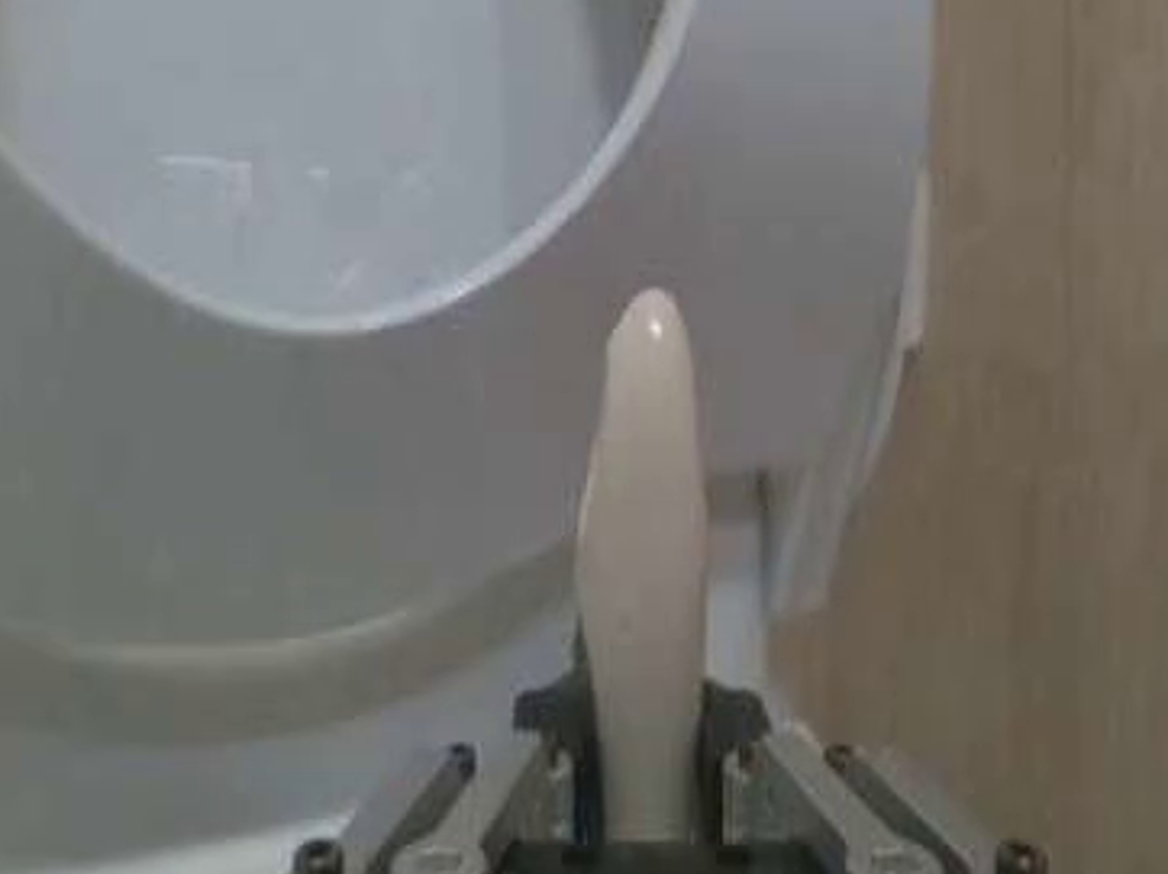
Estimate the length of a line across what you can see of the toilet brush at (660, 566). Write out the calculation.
True size ≈ 2.1 cm
Opposite edges: (575, 566), (708, 566)
Size in the image = 708 − 575 = 133 px
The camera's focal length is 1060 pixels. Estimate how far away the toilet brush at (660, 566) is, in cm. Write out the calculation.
Distance from the camera = focal length × true size ÷ size in the image = 1060 × 2.1 ÷ 133 = 16.7 cm
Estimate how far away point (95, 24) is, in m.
0.287
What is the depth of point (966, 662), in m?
0.680
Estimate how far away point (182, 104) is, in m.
0.296
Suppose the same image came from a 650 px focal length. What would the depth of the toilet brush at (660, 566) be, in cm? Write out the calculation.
Distance from the camera = focal length × true size ÷ size in the image = 650 × 2.1 ÷ 133 = 10.3 cm
